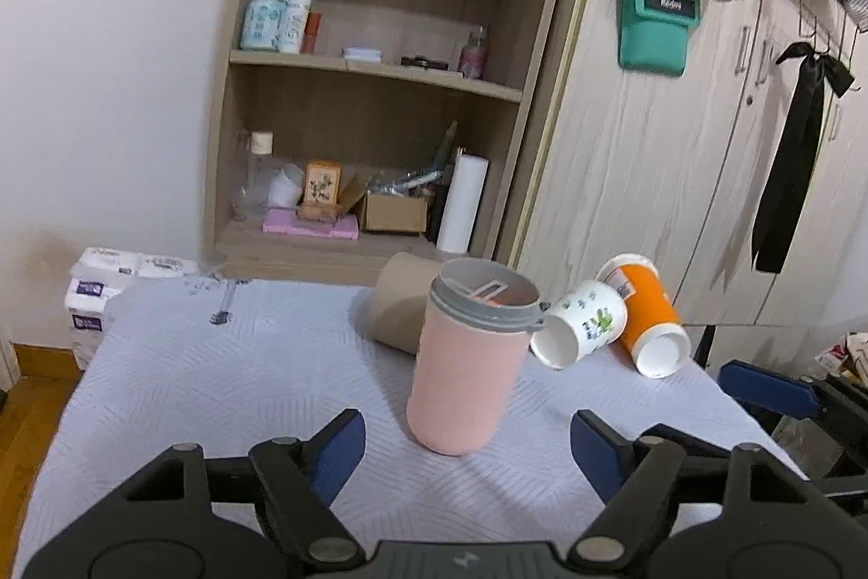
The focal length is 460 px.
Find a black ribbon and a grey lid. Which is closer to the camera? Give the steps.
Black ribbon: at (784, 194), depth ≈ 69.6 cm
Grey lid: at (482, 305), depth ≈ 22.5 cm
Compare the depths: 22.5 < 69.6
Answer: grey lid
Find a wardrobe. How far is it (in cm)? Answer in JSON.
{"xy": [656, 167], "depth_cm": 72.4}
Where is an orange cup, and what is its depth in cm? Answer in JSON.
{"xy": [656, 340], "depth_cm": 41.7}
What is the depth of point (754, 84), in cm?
67.9
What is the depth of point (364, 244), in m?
0.80
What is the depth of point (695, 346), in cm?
100.1
